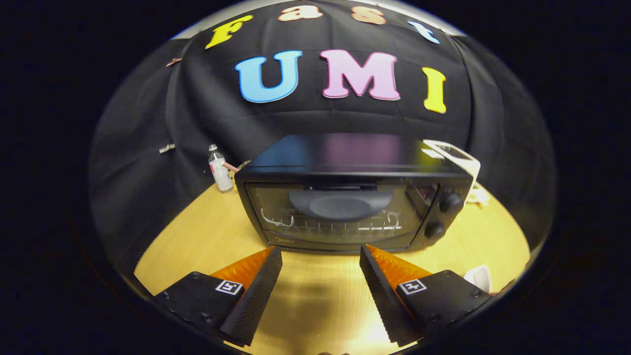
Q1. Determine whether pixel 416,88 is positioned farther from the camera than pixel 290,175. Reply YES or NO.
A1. YES

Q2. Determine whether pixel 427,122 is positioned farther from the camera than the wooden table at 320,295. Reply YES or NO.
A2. YES

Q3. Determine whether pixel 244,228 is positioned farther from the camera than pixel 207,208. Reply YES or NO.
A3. NO

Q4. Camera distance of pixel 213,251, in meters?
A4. 0.256

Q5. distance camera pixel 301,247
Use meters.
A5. 0.249

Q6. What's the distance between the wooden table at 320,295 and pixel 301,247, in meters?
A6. 0.100

